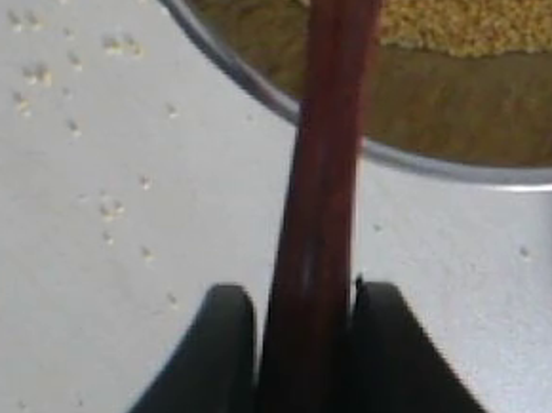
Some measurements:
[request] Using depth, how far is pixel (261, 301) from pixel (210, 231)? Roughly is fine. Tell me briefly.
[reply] I'd say 1 inch.
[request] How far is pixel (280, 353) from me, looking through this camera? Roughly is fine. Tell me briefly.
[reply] The camera is 4 inches from pixel (280, 353).
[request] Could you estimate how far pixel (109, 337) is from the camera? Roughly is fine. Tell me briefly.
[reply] 9 inches.
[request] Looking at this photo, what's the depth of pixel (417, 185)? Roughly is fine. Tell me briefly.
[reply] The depth is 9 inches.
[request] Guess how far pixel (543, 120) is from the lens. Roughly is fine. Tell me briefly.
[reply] Approximately 6 inches.
